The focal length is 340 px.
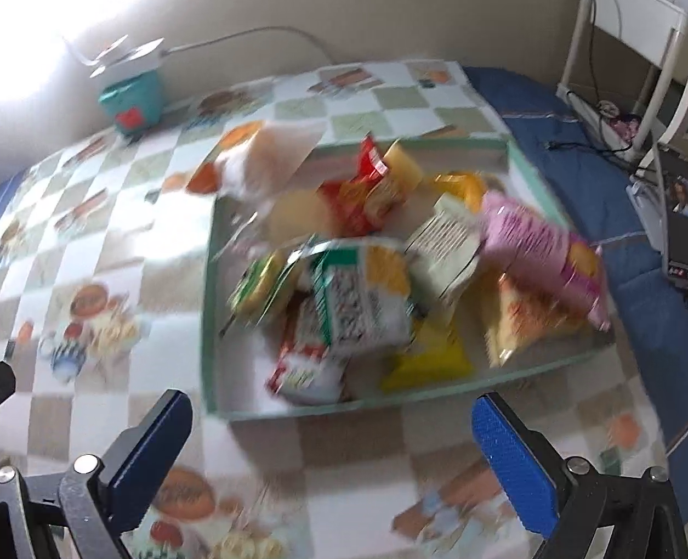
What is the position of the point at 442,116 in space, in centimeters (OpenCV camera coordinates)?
(12.5, -20.7, 38.0)

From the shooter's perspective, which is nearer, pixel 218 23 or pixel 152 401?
pixel 152 401

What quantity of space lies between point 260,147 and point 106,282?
201 millimetres

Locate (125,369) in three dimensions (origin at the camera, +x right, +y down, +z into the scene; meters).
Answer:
(-0.177, 0.072, 0.225)

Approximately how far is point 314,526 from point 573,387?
210 mm

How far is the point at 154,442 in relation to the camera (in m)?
0.074

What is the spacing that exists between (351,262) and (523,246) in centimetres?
10.4

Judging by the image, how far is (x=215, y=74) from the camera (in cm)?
43.5

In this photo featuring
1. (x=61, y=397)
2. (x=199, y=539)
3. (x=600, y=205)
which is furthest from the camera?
(x=600, y=205)

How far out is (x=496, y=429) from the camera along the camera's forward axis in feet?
0.286

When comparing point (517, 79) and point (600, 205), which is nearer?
point (600, 205)

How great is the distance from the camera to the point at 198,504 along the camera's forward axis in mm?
172

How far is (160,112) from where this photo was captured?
16.69 inches

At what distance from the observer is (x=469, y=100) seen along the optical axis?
40.2 centimetres

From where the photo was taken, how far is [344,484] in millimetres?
182

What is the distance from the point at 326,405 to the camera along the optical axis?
0.191 meters

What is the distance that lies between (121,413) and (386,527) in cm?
20.9

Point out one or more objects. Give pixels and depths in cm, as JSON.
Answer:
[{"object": "counter", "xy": [66, 259], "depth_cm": 29.0}]
